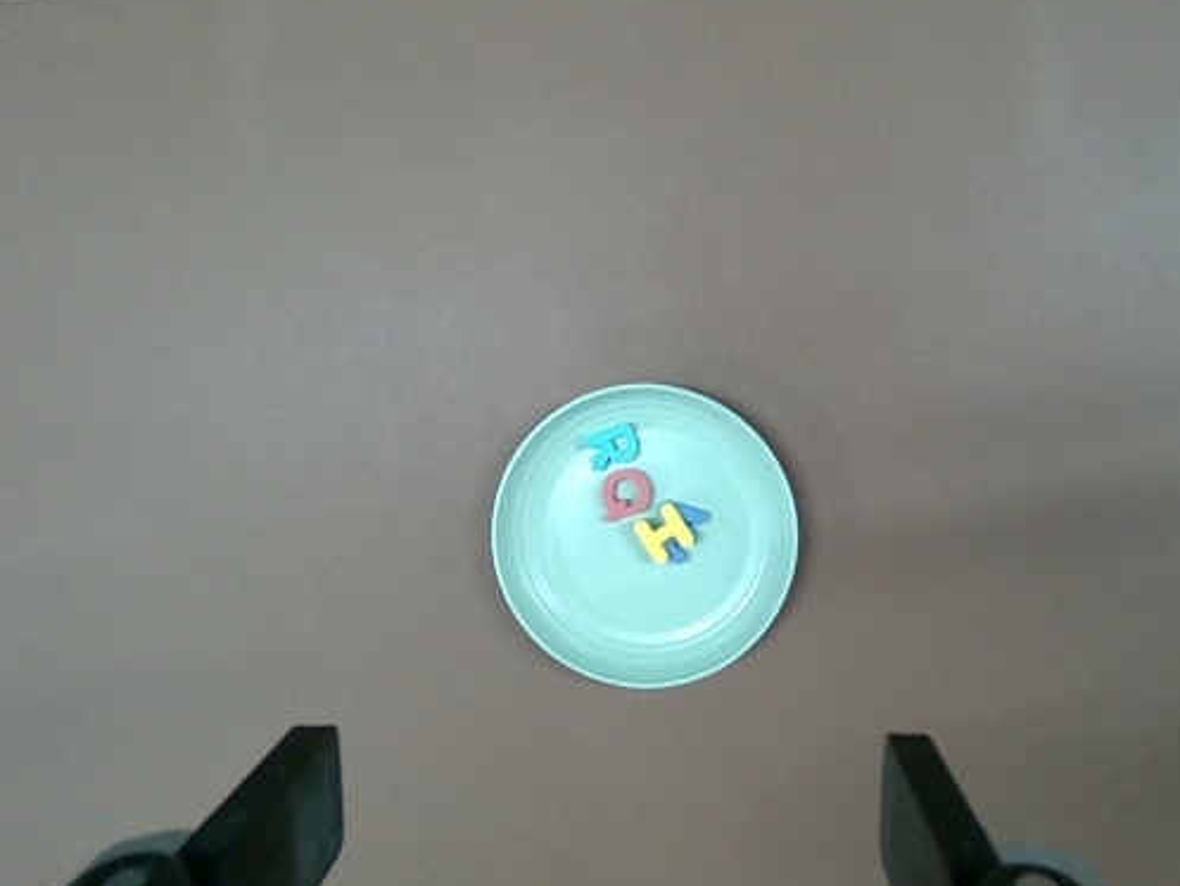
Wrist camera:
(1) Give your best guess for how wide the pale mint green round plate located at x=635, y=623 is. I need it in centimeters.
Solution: 19.8 centimeters.
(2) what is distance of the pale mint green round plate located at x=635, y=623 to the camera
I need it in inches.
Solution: 24.4 inches.
